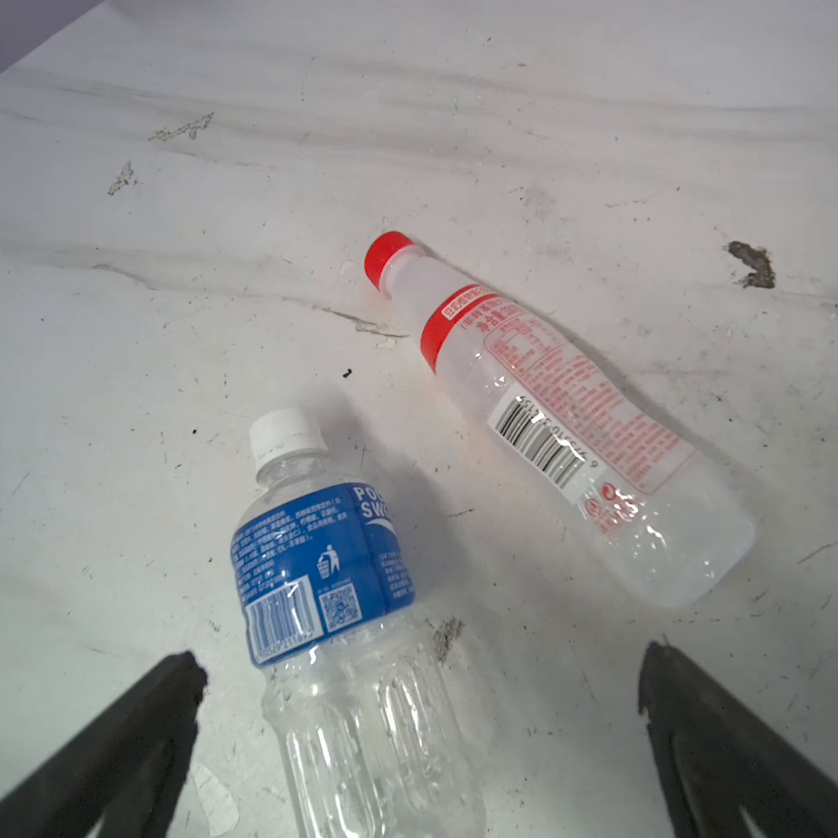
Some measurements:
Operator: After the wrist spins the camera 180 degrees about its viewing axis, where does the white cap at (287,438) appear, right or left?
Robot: Right.
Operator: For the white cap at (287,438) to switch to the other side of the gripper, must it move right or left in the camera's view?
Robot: Right.
